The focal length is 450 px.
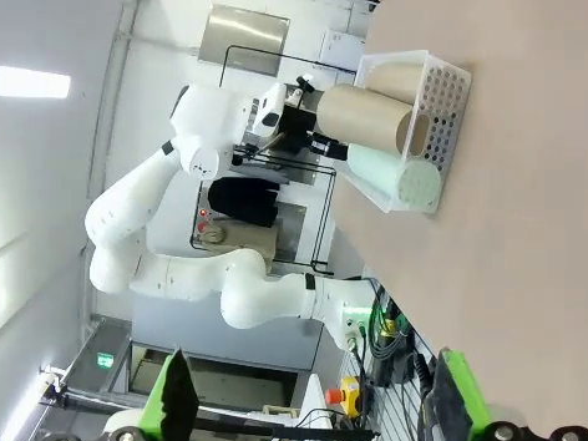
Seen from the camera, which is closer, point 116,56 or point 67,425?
point 67,425

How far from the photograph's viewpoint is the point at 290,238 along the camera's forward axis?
4.48m

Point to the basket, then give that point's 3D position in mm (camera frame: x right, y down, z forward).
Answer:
(445,110), at (190, -140, 536)

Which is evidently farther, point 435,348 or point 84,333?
point 84,333

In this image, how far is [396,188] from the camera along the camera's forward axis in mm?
553

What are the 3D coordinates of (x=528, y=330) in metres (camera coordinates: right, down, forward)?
(0.206, 0.097, 0.351)

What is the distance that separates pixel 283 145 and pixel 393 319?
0.47m

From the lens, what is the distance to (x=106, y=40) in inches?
138.39

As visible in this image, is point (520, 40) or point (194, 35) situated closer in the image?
point (520, 40)

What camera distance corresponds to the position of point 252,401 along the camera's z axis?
5.10m

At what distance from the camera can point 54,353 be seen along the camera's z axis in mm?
3598

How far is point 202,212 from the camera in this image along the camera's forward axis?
4.26 meters

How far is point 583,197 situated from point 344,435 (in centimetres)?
64.3

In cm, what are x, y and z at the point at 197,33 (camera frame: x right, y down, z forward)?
(-92.8, -178.6, 398.6)

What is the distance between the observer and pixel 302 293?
106.8 centimetres

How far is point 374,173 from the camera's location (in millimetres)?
618

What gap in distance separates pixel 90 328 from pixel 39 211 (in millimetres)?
1876

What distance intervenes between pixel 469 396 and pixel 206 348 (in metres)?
4.32
